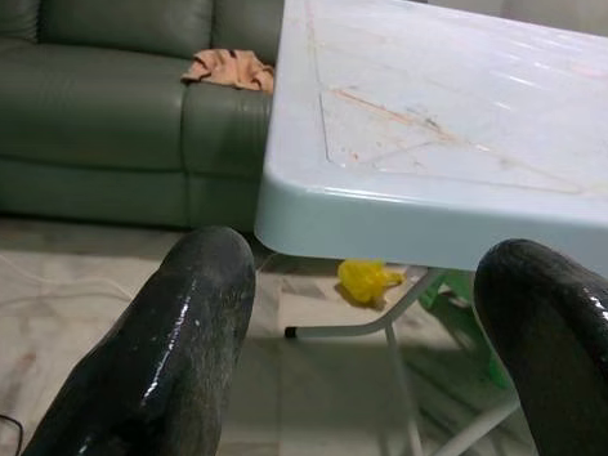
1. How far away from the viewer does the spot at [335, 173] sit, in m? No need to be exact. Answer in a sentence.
Looking through the camera, the spot at [335, 173] is about 0.30 meters away.
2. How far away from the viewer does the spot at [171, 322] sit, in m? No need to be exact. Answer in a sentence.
Looking through the camera, the spot at [171, 322] is about 0.07 meters away.
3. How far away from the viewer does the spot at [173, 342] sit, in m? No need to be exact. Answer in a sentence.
Looking through the camera, the spot at [173, 342] is about 0.07 meters away.
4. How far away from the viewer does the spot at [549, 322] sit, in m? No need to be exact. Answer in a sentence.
Looking through the camera, the spot at [549, 322] is about 0.08 meters away.
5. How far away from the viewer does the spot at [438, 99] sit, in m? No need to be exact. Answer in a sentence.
Looking through the camera, the spot at [438, 99] is about 0.46 meters away.
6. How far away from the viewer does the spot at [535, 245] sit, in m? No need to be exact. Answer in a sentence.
Looking through the camera, the spot at [535, 245] is about 0.09 meters away.
